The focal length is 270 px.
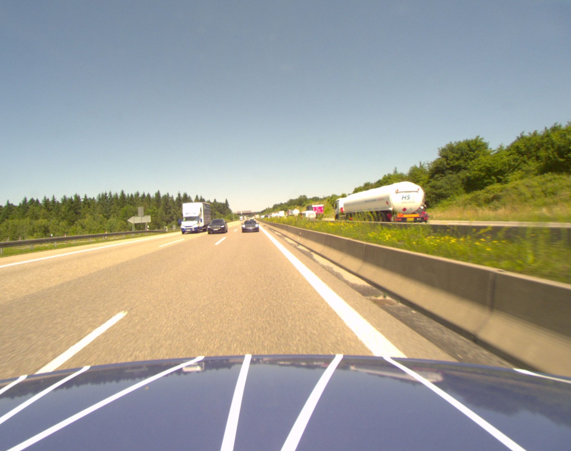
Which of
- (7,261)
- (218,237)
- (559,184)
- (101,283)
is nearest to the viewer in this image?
(101,283)

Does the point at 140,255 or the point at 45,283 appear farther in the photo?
the point at 140,255

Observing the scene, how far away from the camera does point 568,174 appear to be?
2927cm

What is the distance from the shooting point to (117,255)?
487 inches

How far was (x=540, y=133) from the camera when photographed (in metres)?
35.0

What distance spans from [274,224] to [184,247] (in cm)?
1834

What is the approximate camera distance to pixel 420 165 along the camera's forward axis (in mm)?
56691

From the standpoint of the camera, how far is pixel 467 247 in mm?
5492

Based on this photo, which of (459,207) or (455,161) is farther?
(455,161)

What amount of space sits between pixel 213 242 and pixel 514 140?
132ft

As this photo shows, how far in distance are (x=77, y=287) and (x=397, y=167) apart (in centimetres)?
6972

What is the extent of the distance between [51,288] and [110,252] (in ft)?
27.5

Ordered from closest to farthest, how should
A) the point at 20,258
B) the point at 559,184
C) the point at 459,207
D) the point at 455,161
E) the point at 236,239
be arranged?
1. the point at 20,258
2. the point at 236,239
3. the point at 559,184
4. the point at 459,207
5. the point at 455,161

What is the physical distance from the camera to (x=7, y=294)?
221 inches

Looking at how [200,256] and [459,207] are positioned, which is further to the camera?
[459,207]

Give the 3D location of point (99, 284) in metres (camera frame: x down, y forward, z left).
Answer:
(1.59, 6.58, 5.00)

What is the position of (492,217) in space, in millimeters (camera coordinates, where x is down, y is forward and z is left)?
(-795, 28310, -18979)

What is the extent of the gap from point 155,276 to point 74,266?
459cm

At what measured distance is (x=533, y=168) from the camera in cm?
3349

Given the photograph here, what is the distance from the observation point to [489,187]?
3567 centimetres

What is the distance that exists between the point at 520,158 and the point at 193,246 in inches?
1544

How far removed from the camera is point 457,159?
43870mm

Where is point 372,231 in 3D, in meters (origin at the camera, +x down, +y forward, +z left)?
(0.16, 8.80, -2.58)
